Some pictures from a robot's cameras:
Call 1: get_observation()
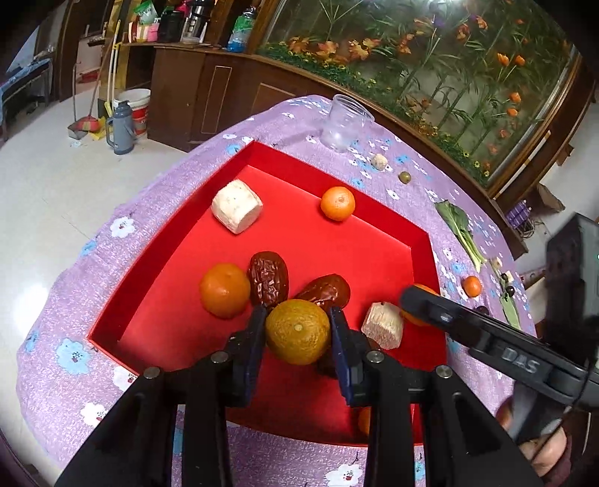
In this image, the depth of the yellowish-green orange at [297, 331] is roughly 99mm.
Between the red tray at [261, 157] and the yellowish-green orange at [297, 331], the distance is 200mm.
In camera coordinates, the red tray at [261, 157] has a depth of 236mm.
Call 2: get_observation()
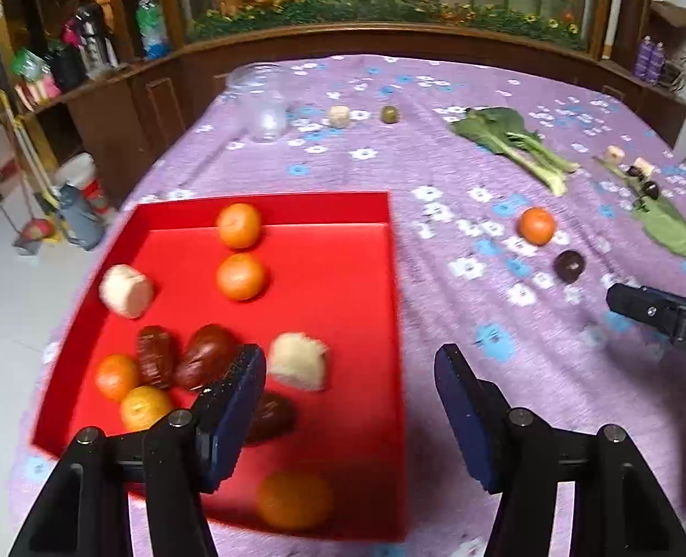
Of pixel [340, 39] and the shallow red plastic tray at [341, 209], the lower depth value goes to the shallow red plastic tray at [341, 209].
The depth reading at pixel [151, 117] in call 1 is 1153mm.
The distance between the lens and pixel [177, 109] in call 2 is 1224mm.
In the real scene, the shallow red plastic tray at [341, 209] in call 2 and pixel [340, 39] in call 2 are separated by 1122mm, point to point.
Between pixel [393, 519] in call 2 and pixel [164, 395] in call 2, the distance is 145mm.
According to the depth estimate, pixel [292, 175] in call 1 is 244mm from the camera.
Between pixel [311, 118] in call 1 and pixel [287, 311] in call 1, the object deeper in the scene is pixel [311, 118] in call 1.
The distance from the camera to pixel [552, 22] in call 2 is 888mm.
